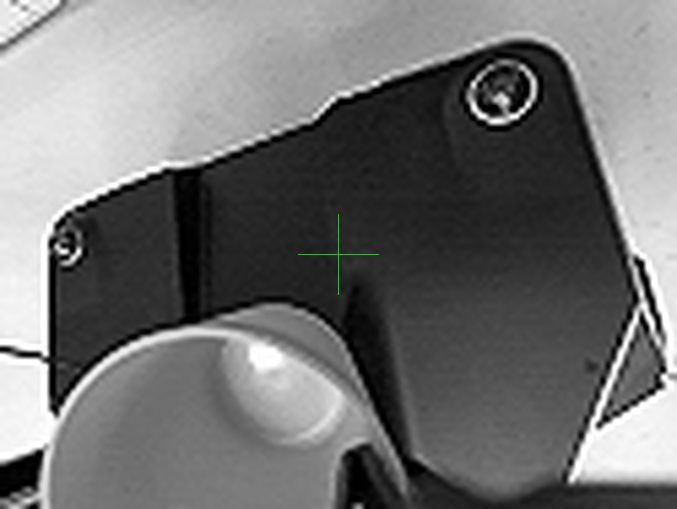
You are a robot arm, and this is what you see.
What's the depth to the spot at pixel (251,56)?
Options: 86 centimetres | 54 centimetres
86 centimetres

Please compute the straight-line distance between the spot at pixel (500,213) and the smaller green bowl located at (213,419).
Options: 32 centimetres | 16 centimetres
32 centimetres

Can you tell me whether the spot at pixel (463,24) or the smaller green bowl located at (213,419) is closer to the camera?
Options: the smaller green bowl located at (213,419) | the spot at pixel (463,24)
the smaller green bowl located at (213,419)

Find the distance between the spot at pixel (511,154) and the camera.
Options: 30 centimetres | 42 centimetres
42 centimetres

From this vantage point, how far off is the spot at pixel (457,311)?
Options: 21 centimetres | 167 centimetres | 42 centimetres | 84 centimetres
42 centimetres

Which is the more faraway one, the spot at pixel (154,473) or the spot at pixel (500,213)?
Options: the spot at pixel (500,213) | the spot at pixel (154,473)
the spot at pixel (500,213)

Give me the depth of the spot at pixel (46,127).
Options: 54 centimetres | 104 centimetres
104 centimetres

